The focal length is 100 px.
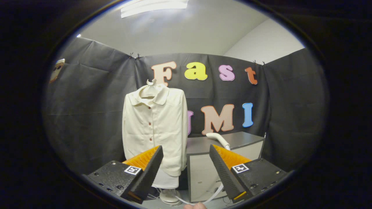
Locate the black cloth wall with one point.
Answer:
[93, 110]

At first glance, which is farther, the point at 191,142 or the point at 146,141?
the point at 191,142

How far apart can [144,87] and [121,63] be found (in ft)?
1.694

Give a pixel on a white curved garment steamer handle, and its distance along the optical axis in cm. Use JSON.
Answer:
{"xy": [217, 137], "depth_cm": 57.9}

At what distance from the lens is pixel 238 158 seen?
95 millimetres

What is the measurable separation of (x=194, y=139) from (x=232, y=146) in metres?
0.309

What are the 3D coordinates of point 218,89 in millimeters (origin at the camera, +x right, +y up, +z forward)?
(303, 221, 909)

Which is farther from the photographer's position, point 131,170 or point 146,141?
point 146,141

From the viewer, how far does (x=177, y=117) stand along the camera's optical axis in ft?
1.628

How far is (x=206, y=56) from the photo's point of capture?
931mm

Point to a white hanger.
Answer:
(151,83)

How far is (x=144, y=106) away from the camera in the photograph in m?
0.497

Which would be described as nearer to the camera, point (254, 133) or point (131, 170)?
point (131, 170)

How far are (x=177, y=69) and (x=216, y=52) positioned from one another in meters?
1.976

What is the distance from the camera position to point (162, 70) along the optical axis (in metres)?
0.865

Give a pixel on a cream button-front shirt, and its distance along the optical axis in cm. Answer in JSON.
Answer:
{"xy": [154, 127], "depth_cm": 48.1}

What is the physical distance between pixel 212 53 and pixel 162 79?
2.108 metres

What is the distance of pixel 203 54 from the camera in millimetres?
932

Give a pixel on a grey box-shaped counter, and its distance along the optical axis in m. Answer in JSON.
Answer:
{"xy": [232, 140], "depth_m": 0.542}

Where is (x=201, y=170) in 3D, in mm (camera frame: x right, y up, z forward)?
(73, -417, 435)

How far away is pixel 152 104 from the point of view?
494mm

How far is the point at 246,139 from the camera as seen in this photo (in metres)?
0.516
